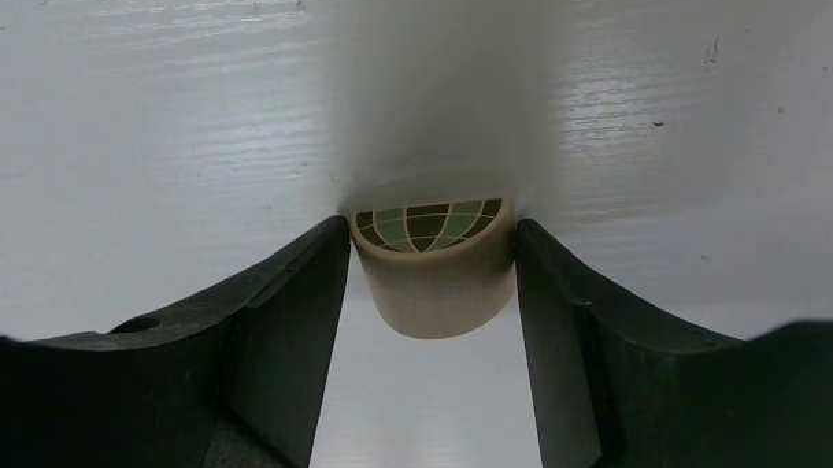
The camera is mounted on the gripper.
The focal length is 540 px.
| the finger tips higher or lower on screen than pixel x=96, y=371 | higher |
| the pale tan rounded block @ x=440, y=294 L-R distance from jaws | right by 0.004 m |
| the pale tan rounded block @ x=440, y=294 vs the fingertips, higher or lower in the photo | lower |
